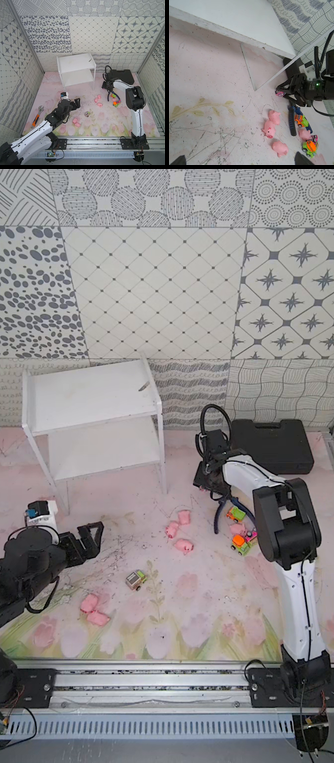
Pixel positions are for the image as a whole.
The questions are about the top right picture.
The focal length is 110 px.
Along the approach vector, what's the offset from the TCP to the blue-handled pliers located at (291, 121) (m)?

0.264 metres forward.

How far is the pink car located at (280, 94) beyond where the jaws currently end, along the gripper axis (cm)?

Estimated 34.4 centimetres.

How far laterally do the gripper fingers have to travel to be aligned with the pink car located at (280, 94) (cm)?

Probably 15.4 centimetres right.

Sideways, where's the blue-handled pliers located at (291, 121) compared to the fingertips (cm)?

18.2 centimetres right, more or less.

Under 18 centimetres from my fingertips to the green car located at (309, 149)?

No.

